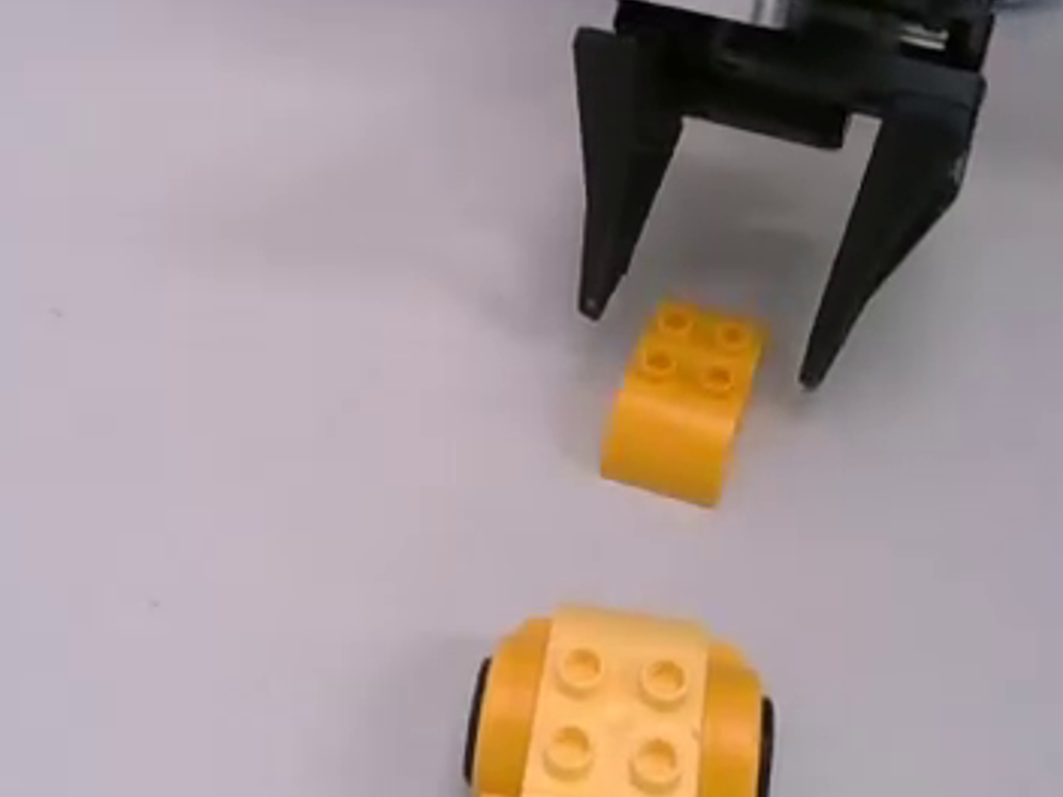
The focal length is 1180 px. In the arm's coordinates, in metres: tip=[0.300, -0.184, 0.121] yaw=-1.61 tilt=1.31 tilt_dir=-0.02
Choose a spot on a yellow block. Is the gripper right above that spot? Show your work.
Yellow block: at (690, 381)
Going straight down, the gripper lands: below the picture
Error right in the picture ~ 0.033 m
Error up in the picture ~ 0.166 m
Picture right, in the arm's axes = (cos(yaw), sin(yaw)) = (cos(-1.61), sin(-1.61)) = (-0.039, -0.999)
Picture up, in the arm's axes = (-sin(yaw), cos(yaw)) = (0.999, -0.039)
Move = error right * picture right + error up * picture up = 0.033 * (-0.039, -0.999) + 0.166 * (0.999, -0.039) = (0.165, -0.039) m
New position = tip + move = (0.300, -0.184) + (0.165, -0.039) = (0.465, -0.223) m
Distance to move = sqrt(0.165**2 + (-0.039)**2) = 0.170 m
Lined up (within 0.02 m)? 0.170 >= 0.02, so no
